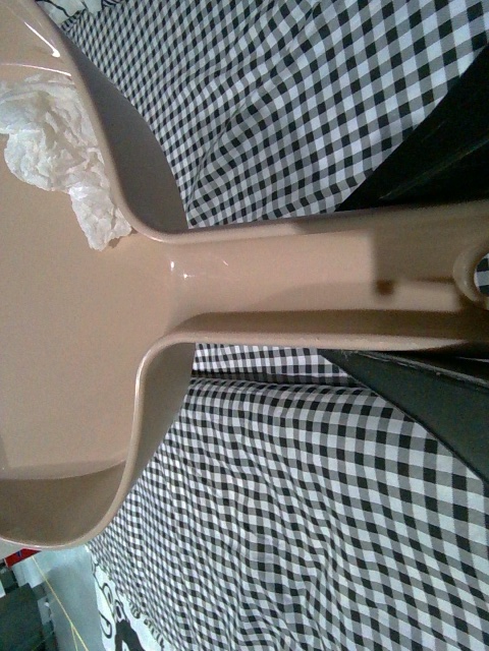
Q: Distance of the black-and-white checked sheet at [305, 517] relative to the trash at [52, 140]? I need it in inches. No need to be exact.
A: 16 inches
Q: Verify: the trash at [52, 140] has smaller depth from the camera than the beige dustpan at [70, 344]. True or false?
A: true
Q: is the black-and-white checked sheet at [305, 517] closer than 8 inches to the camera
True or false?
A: false
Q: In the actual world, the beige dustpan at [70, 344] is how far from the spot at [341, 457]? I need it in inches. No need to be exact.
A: 10 inches
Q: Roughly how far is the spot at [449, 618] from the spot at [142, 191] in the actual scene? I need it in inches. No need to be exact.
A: 15 inches
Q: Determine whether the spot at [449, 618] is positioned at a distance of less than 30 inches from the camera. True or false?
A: true
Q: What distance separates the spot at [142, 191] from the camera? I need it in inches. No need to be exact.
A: 4 inches
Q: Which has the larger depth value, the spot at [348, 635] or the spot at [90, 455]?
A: the spot at [348, 635]
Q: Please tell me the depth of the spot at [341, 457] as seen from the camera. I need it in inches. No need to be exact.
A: 14 inches
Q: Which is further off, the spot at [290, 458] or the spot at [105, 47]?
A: the spot at [105, 47]
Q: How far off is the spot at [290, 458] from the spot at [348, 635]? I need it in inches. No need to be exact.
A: 7 inches
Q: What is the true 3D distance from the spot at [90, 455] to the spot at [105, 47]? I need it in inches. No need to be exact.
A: 31 inches
